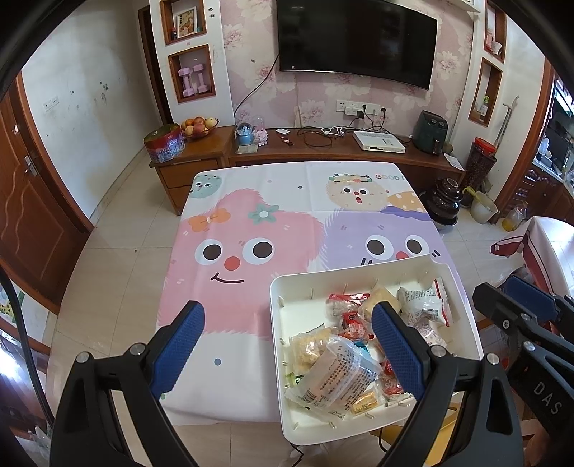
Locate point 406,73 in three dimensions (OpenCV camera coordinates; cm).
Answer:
(83.7, -117.8, 100.9)

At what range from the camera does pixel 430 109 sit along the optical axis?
1240 mm

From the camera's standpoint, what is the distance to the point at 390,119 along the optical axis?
1.377 meters

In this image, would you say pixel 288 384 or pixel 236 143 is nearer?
pixel 288 384

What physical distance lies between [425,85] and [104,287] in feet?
8.883

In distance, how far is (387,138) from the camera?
133.0 centimetres

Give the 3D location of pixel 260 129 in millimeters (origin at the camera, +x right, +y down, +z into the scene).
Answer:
(-174, -779, 1368)

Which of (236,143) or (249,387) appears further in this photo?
(236,143)

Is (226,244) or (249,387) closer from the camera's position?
(249,387)

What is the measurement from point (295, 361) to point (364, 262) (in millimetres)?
247

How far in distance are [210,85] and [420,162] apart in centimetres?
151.8

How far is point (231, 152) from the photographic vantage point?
51.00 inches

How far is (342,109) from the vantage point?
135.7 centimetres

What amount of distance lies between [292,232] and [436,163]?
1424mm

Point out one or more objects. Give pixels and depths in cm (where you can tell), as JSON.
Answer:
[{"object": "white tray", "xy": [287, 316], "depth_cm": 37.3}, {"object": "wooden TV cabinet", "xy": [323, 151], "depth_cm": 127.5}, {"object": "printed label", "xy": [341, 377], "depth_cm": 24.0}, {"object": "cartoon cloth", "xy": [251, 216], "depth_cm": 52.8}, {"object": "door", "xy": [22, 216]}]

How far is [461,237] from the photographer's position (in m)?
1.285

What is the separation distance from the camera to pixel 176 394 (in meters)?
0.285

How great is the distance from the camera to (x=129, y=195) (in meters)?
1.731
